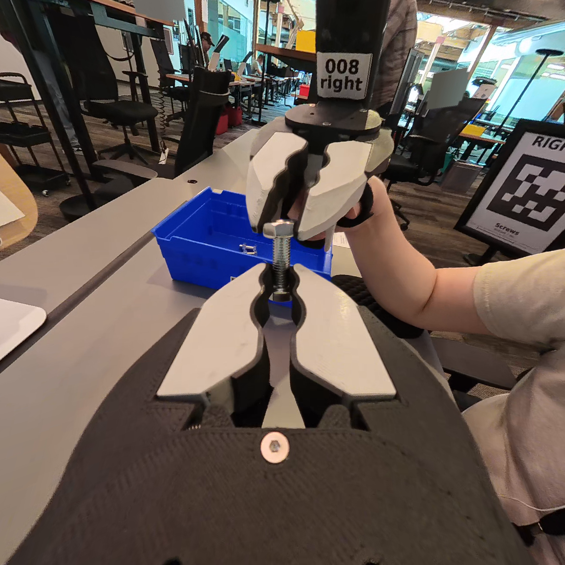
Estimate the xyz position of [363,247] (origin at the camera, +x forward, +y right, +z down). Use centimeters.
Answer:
(33.2, 11.4, -4.9)

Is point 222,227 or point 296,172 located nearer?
point 296,172

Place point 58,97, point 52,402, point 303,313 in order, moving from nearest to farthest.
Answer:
1. point 303,313
2. point 52,402
3. point 58,97

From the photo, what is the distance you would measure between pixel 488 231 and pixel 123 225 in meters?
1.008

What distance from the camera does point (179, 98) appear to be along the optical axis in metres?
3.695

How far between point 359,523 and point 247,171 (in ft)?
3.736

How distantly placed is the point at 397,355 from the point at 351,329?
16 mm

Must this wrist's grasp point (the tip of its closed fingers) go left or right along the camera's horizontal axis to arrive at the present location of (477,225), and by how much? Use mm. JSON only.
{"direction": "right", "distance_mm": 613}

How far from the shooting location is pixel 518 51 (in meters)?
4.541

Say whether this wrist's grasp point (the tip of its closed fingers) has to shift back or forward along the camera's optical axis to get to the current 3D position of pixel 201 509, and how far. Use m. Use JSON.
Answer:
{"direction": "back", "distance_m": 0.102}

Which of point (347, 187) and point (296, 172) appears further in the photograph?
point (296, 172)

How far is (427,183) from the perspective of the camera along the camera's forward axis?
7.001 ft

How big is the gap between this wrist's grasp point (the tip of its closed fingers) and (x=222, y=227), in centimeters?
45.5

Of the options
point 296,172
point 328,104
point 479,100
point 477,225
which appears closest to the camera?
point 296,172

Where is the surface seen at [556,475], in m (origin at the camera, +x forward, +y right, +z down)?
(0.259, 0.300, 0.211)

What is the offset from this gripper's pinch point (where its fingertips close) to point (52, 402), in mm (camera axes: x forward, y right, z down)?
(120, -255, 142)

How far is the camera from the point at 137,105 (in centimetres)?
234.3

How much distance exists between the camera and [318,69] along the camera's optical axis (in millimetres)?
180

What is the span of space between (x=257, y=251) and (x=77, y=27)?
2.933 meters

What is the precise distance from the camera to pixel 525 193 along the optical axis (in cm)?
63.2

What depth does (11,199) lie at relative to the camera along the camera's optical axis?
26.8 centimetres

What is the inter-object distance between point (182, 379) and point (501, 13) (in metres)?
7.736

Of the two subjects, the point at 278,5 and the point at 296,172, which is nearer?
the point at 296,172

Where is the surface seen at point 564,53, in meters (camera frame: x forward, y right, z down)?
(3.921, 4.670, -3.779)

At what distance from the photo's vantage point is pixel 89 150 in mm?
2033

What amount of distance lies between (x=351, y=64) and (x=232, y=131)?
5.179 meters

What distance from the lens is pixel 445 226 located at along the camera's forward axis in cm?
261.8
